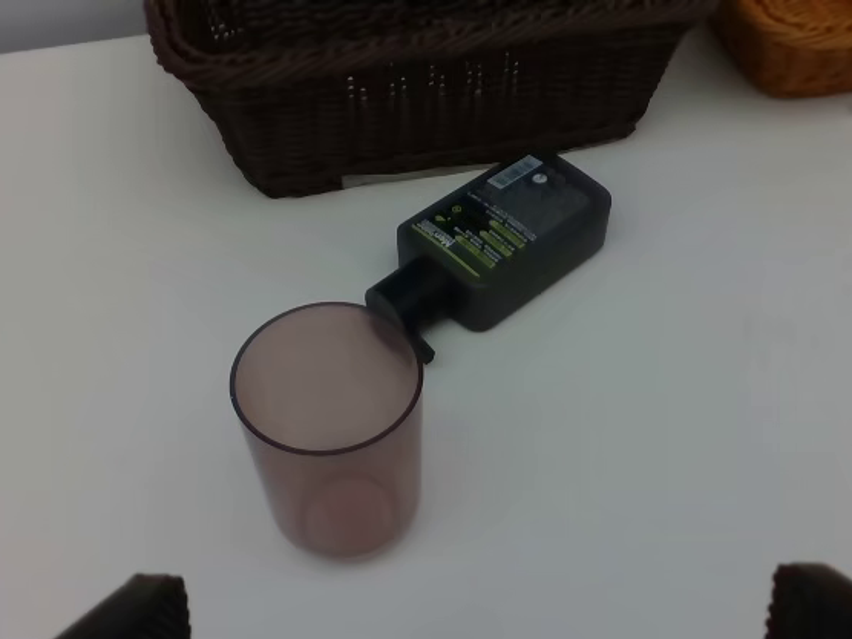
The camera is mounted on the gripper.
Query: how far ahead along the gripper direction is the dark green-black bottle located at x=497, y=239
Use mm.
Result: ~345 mm
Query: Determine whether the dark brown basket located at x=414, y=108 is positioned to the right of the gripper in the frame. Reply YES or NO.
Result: NO
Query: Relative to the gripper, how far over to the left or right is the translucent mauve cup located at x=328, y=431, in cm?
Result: 5.4 cm left
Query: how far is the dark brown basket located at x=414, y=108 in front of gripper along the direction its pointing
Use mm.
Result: ~410 mm
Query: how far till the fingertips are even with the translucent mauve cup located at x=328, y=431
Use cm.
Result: ~24.9 cm
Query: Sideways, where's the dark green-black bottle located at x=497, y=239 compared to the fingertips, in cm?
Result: 2.1 cm right
